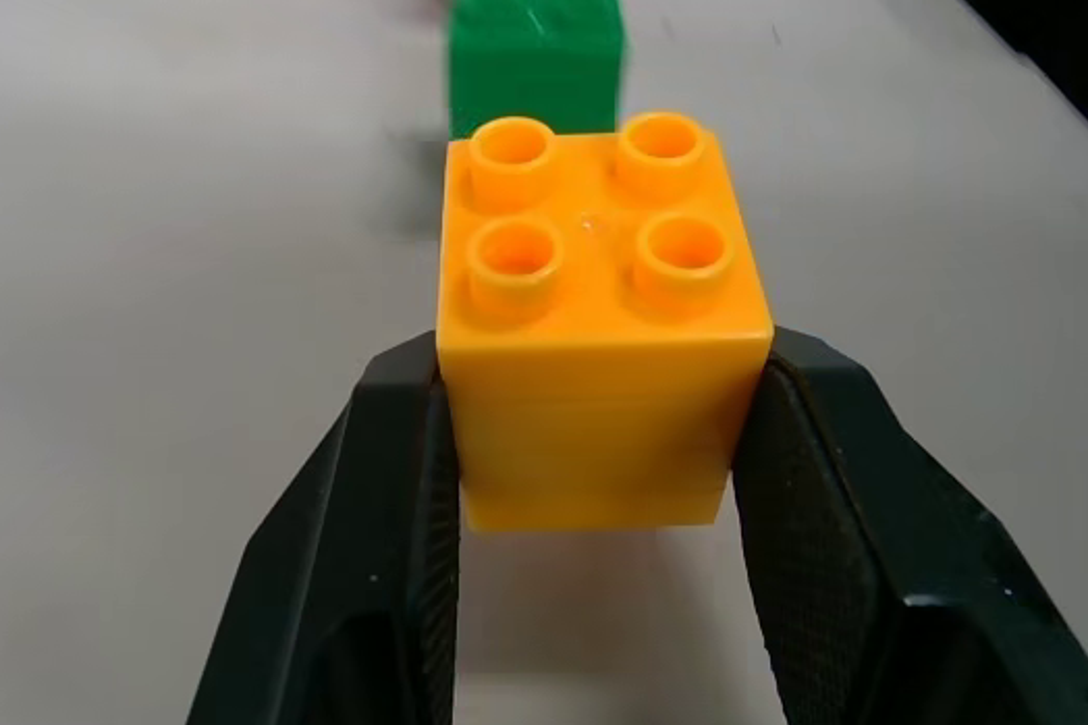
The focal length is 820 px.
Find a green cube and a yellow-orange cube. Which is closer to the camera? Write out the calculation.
Green cube: at (536, 32), depth ≈ 12.9 cm
Yellow-orange cube: at (605, 327), depth ≈ 7.9 cm
Depths: 7.9 < 12.9
Closer: yellow-orange cube
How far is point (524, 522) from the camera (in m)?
0.093
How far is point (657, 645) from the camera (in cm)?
8.8
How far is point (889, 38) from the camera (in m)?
0.223
